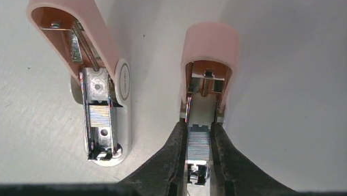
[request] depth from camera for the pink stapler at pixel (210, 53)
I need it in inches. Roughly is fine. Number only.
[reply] 4
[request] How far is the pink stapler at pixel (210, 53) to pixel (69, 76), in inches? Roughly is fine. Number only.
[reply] 4
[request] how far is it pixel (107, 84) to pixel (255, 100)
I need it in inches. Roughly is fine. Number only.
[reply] 3
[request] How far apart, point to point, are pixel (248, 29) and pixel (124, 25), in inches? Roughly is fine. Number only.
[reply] 3
